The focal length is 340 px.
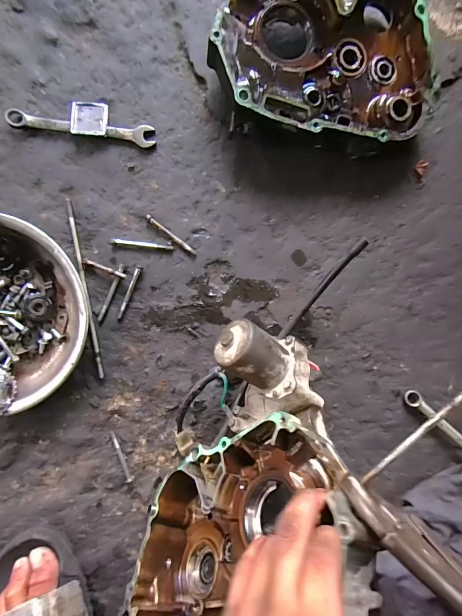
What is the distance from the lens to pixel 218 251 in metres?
0.396

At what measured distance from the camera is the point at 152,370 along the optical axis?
397 mm

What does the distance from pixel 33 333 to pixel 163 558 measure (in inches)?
11.03

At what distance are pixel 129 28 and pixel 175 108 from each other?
0.333 ft

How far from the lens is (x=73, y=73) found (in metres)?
0.383

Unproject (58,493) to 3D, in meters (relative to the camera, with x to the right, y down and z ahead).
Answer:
(-0.200, 0.215, 0.391)

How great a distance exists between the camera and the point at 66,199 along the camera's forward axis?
38.6cm

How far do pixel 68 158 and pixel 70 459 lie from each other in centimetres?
35.0

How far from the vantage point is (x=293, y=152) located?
0.396 meters

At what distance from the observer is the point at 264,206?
398mm

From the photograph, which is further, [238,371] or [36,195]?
[36,195]

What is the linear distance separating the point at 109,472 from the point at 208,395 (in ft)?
0.485

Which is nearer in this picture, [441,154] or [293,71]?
[293,71]

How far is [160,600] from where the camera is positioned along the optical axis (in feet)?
1.066

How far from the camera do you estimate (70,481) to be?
0.395 meters

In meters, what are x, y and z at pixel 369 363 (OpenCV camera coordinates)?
(0.170, 0.068, 0.412)

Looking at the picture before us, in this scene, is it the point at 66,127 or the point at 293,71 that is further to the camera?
the point at 66,127

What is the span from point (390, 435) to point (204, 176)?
1.278 ft

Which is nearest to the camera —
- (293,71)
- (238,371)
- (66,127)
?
(238,371)

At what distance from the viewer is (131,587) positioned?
32.4 centimetres

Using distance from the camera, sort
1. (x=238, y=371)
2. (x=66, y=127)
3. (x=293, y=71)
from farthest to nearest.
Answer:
(x=66, y=127)
(x=293, y=71)
(x=238, y=371)

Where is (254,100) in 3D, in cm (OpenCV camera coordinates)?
(2.4, -20.8, 33.6)

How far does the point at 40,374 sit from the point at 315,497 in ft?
1.050
